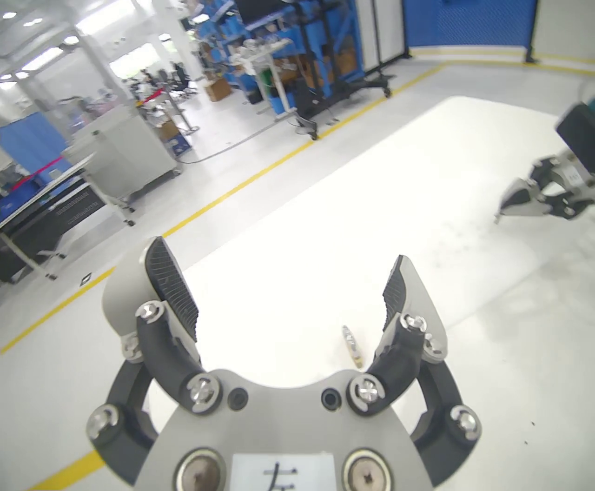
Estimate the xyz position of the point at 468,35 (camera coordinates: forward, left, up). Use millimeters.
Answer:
(2185, -1995, 2345)

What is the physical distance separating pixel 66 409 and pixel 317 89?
3.425 metres

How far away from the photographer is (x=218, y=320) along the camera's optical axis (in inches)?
15.12

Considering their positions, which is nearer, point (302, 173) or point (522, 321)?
point (522, 321)

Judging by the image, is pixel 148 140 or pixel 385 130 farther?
pixel 148 140

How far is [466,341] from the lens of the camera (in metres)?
0.259

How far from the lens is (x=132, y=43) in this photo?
5.053 meters

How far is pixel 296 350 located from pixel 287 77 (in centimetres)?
346.6

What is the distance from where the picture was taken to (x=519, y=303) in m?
0.263

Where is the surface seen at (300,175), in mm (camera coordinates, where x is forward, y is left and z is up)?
(1957, -97, 624)

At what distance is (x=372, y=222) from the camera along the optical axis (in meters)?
0.413

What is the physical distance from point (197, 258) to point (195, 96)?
7.343 metres

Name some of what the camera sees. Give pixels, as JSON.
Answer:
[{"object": "white label", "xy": [283, 471]}]

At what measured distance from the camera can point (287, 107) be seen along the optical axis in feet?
9.826

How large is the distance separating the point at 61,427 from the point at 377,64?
15.194 feet

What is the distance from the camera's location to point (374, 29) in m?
2.423

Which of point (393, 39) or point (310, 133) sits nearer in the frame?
point (310, 133)

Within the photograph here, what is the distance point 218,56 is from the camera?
19.526 feet
